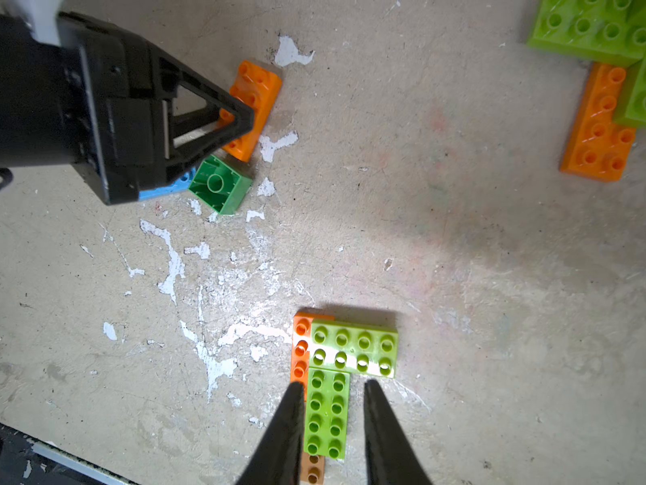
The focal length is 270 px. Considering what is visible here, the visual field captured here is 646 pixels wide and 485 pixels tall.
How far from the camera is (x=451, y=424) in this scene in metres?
0.21

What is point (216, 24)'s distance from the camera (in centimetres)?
21.7

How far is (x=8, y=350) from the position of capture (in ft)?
0.90

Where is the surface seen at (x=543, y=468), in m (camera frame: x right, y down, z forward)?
(0.166, 0.158, 0.199)

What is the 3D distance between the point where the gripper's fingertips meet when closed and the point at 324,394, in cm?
12.2

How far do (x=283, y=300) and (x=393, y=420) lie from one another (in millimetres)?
158

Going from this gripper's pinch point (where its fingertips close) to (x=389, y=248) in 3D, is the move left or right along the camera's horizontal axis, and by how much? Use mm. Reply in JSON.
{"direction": "right", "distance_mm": 47}

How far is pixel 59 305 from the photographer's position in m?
0.26

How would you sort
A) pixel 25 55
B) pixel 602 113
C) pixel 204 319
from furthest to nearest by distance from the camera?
pixel 204 319 > pixel 602 113 > pixel 25 55

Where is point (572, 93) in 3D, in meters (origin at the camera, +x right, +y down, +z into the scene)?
(0.170, -0.094, 0.179)

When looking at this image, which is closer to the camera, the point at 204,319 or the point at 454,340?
the point at 454,340

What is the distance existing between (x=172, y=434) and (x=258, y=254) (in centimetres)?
17.6

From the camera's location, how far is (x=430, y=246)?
20.2 centimetres

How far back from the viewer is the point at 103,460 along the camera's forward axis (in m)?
0.27

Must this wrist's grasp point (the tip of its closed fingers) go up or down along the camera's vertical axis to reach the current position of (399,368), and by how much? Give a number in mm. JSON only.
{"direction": "down", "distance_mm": 42}

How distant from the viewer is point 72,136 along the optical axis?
125 millimetres

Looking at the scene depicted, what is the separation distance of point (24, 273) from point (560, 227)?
1.501ft

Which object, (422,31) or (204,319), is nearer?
(422,31)

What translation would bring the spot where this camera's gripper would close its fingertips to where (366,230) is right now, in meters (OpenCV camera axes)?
(0.030, -0.059, 0.114)

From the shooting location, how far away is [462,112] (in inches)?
7.54

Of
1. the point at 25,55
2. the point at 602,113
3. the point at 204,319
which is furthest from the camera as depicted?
the point at 204,319

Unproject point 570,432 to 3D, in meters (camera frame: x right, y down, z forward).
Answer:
(0.182, 0.130, 0.194)

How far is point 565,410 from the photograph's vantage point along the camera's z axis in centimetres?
19.4

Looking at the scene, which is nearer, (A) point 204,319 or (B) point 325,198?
(B) point 325,198

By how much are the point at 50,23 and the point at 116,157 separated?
53 mm

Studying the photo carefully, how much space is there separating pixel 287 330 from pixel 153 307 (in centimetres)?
12.2

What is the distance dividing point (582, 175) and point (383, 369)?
18.3 cm
